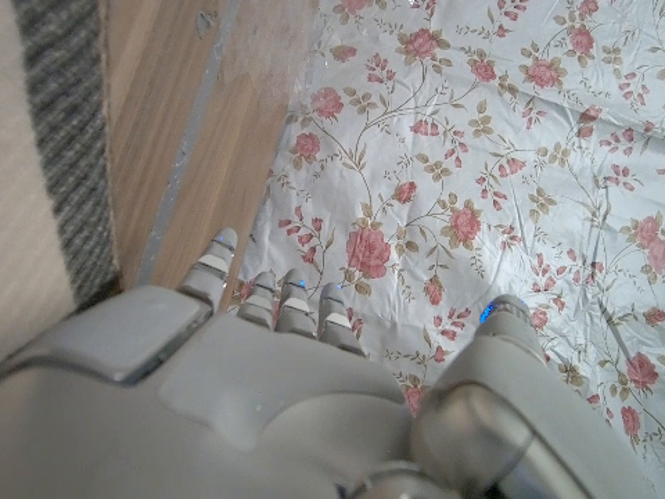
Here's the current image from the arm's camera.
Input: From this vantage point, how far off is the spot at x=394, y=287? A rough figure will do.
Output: 0.53 meters.
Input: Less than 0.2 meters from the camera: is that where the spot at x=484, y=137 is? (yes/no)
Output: No.
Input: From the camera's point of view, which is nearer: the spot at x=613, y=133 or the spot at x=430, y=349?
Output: The spot at x=430, y=349.
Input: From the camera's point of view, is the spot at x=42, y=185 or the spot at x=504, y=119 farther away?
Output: The spot at x=504, y=119.
